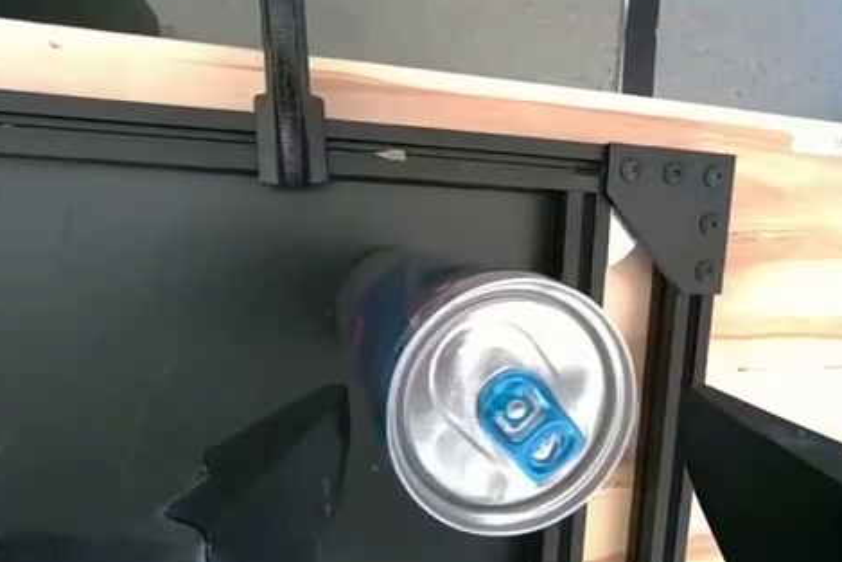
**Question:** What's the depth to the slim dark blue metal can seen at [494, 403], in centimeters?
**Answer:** Around 11 centimetres

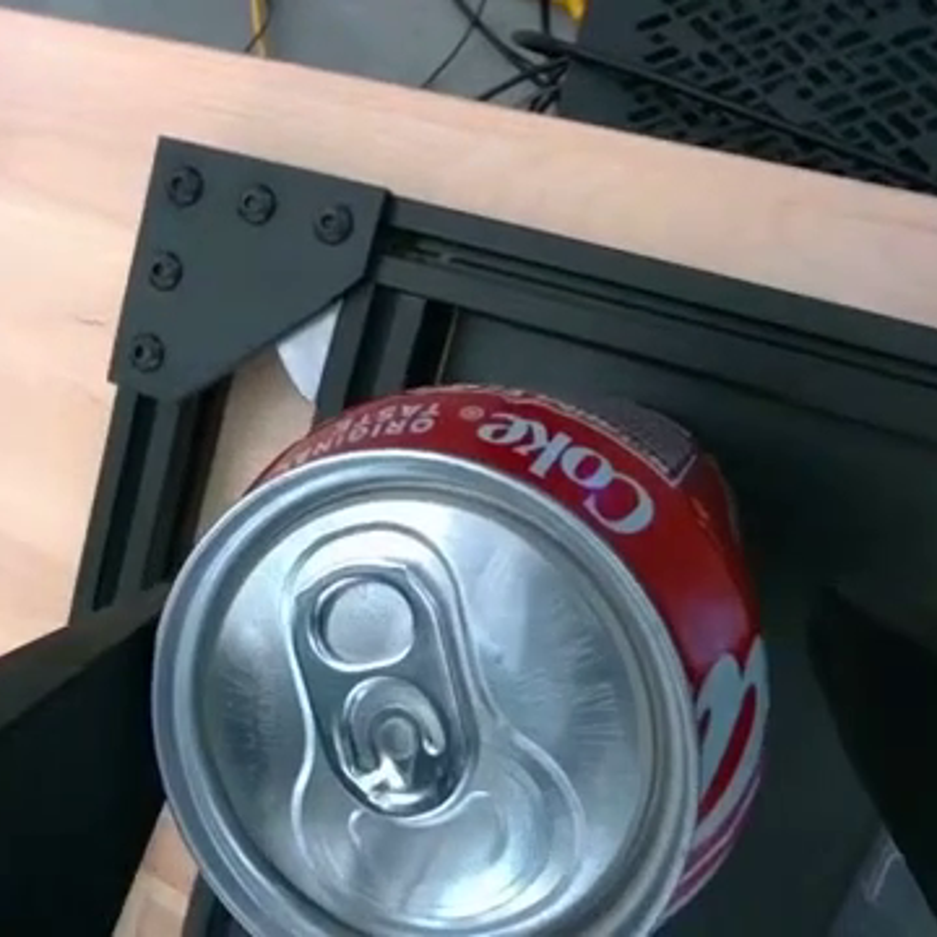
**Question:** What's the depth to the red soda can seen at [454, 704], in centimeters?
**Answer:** Around 8 centimetres

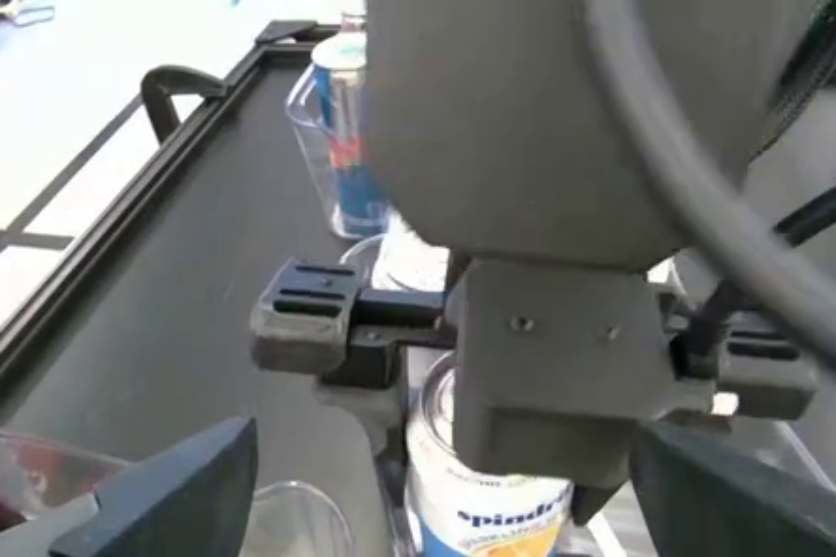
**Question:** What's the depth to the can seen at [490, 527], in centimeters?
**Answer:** Around 21 centimetres

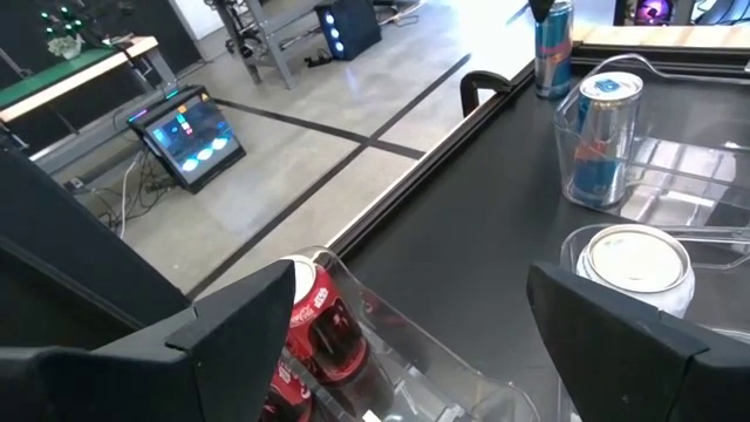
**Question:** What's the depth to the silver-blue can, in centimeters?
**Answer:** Around 25 centimetres

